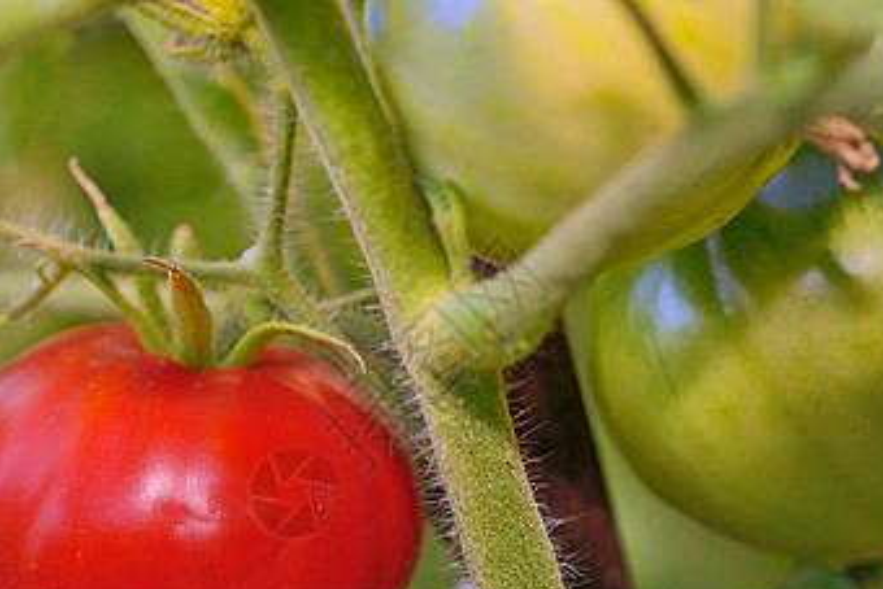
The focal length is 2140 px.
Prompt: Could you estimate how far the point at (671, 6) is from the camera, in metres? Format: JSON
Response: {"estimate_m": 0.240}

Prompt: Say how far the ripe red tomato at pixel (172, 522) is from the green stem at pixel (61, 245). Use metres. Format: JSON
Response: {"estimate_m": 0.040}

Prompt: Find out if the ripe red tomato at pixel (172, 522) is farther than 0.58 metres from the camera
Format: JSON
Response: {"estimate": false}

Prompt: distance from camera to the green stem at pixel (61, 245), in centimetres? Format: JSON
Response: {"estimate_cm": 28.8}

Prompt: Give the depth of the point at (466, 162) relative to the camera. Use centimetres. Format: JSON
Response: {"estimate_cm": 25.1}

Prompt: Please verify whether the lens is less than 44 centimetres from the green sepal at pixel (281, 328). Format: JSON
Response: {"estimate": true}

